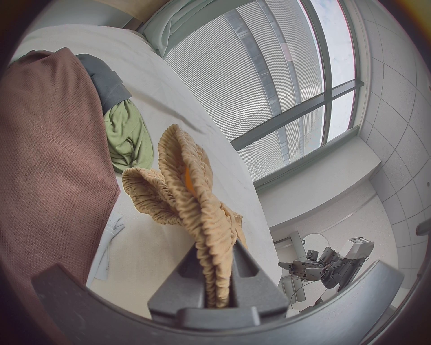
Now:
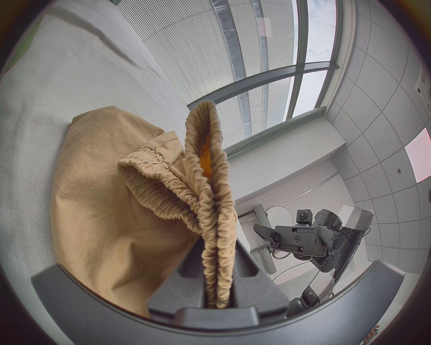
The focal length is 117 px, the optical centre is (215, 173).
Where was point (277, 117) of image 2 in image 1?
[313, 143]
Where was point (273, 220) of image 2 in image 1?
[309, 247]
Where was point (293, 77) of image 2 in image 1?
[323, 104]
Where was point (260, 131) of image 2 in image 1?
[297, 158]
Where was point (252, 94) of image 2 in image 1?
[287, 127]
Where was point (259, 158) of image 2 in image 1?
[297, 185]
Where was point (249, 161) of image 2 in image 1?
[287, 188]
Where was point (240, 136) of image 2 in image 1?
[279, 164]
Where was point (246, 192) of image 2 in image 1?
[284, 219]
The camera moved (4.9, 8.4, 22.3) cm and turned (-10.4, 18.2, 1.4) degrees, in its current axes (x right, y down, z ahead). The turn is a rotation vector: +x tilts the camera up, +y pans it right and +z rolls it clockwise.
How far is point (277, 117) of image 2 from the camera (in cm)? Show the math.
Same point in image 1: (313, 143)
Lens distortion: too large to triangulate
Depth by eye ~ 182.9 cm
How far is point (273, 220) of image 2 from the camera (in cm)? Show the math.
Same point in image 1: (309, 247)
Lens distortion: too large to triangulate
Depth by eye ~ 227.0 cm
